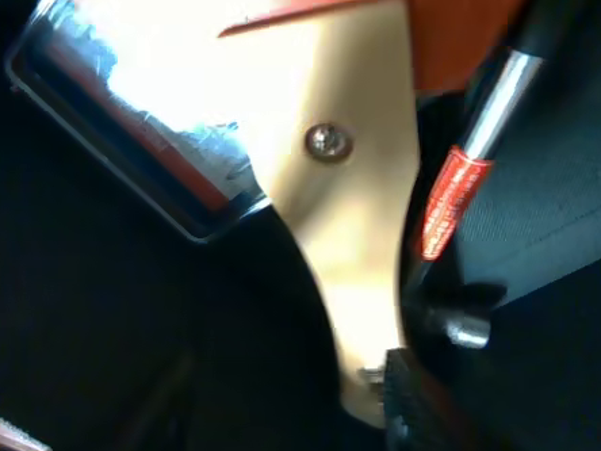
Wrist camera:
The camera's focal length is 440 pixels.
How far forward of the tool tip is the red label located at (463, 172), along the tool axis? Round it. 2 cm
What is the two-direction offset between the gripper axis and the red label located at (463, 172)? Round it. right by 4 cm, up by 4 cm
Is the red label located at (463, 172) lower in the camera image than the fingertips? no
